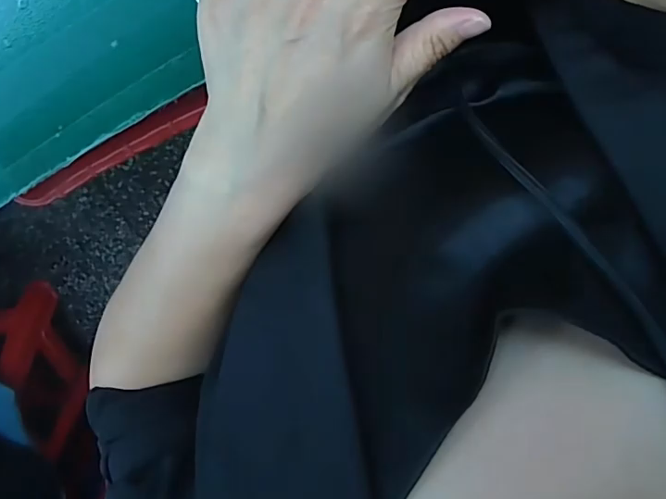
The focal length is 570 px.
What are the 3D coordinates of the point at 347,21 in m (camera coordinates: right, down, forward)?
(0.005, -0.092, 0.217)

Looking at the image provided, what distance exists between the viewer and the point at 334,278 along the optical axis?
0.743ft

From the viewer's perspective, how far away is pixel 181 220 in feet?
0.873

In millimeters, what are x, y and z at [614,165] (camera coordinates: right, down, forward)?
(106, -29, 196)

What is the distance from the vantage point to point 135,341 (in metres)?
0.312

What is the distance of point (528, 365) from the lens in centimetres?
17.3

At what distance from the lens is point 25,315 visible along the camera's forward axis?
156.8cm

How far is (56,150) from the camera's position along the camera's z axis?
0.303m

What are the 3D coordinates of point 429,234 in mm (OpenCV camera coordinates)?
(38, -5, 223)

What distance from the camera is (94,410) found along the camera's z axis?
1.100 ft

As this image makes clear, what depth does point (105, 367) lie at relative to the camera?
1.102 ft

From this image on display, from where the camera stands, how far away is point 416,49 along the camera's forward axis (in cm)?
23.8
